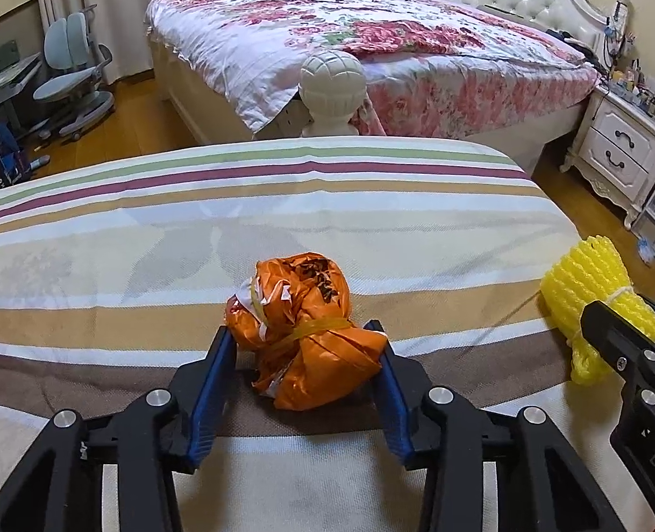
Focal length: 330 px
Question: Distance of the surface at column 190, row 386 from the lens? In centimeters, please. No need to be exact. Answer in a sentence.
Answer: It's about 8 cm away.

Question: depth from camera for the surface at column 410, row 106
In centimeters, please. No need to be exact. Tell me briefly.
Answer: 52 cm, roughly.

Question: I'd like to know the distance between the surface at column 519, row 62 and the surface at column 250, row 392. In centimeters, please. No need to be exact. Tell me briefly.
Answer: Roughly 99 cm.

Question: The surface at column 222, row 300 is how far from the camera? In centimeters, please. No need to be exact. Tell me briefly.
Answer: Somewhere near 14 cm.

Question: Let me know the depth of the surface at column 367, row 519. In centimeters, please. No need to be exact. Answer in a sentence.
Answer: It's roughly 9 cm from the lens.

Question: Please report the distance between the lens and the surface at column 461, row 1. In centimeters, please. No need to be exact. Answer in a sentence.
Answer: It's about 160 cm away.

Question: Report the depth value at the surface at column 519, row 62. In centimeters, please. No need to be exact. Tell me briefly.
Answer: 67 cm, roughly.

